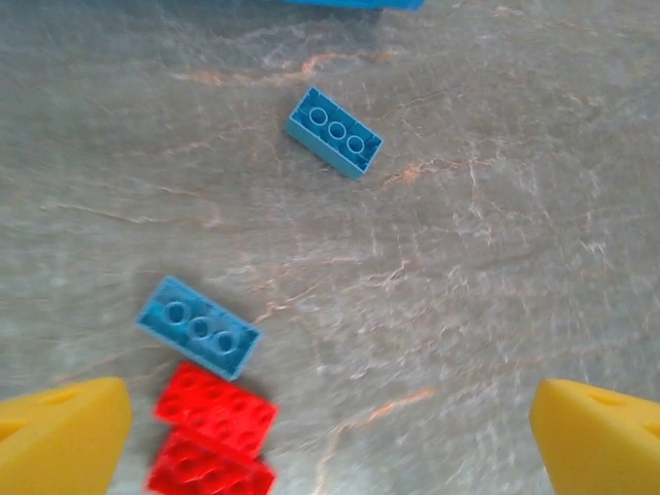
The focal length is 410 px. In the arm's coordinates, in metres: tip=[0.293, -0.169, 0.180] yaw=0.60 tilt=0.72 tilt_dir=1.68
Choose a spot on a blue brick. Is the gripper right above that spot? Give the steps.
Blue brick: pixel (198, 326)
Spot straight below the gripper: (229, 351)
Offset right in the picture: about -0.018 m
Offset up in the picture: about 0.015 m
Picture right, in the arm's axes = (cos(yaw), sin(yaw)) = (cos(0.60), sin(0.60)) = (0.825, 0.565)
Picture up, in the arm's axes = (-sin(yaw), cos(yaw)) = (-0.565, 0.825)
Move = offset right * picture right + offset up * picture up = -0.018 * (0.825, 0.565) + 0.015 * (-0.565, 0.825) = (-0.023, 0.002) m
Goal = tip + move = (0.293, -0.169) + (-0.023, 0.002) = (0.270, -0.167) m
Length of the move = sqrt((-0.023)^2 + 0.002^2) = 0.023 m
Lined up (within 0.02 m)? 0.023 >= 0.02, so no
